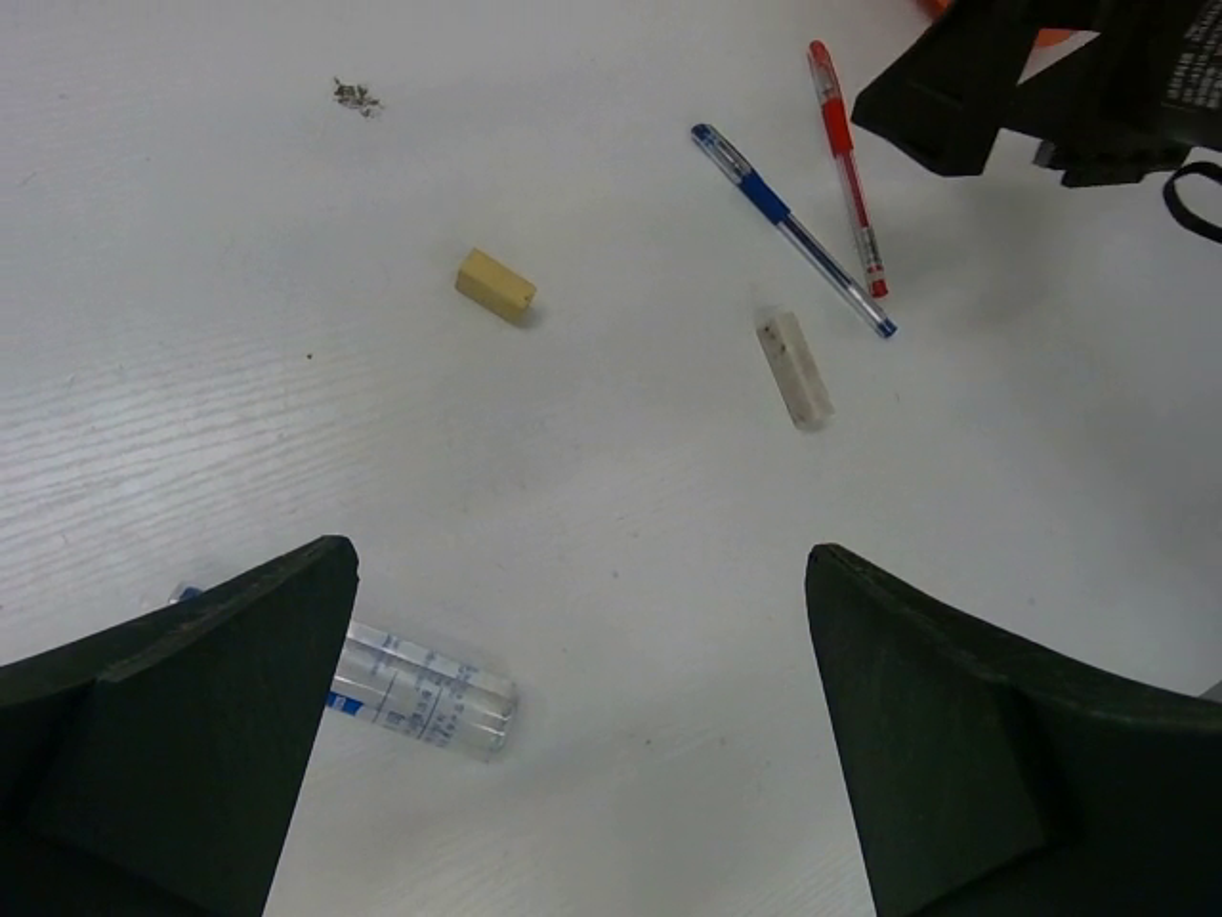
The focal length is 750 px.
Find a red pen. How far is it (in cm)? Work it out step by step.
Position in the image: (821, 62)
Endpoints: (816, 42), (881, 297)
Apparent size = sqrt((881 - 816)^2 + (297 - 42)^2) = 263 px
Real size ≈ 14.9 cm
Distance = focal length * real size / apparent size = 750 * 14.9 / 263 = 42.5 cm
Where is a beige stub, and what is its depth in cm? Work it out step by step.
Position in the image: (485, 281)
Endpoints: (461, 265), (527, 307)
Apparent size = sqrt((527 - 461)^2 + (307 - 265)^2) = 78 px
Real size ≈ 3.3 cm
Distance = focal length * real size / apparent size = 750 * 3.3 / 78 = 31.7 cm
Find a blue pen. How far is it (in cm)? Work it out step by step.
Position in the image: (711, 142)
Endpoints: (696, 126), (894, 334)
Apparent size = sqrt((894 - 696)^2 + (334 - 126)^2) = 287 px
Real size ≈ 14.9 cm
Distance = focal length * real size / apparent size = 750 * 14.9 / 287 = 38.9 cm
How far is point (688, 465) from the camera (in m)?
0.350
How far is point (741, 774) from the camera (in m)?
0.331
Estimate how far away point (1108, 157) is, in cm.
27.8
